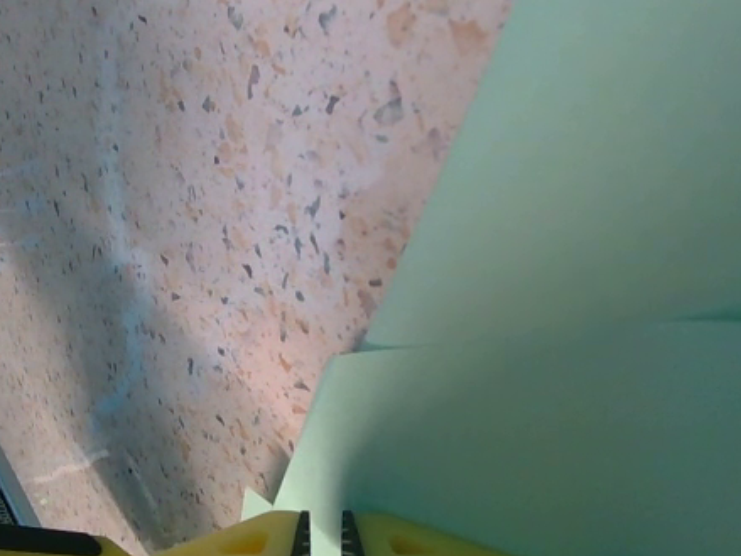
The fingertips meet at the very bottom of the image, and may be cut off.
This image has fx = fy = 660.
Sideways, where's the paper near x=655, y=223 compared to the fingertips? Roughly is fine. 0.03 m to the right
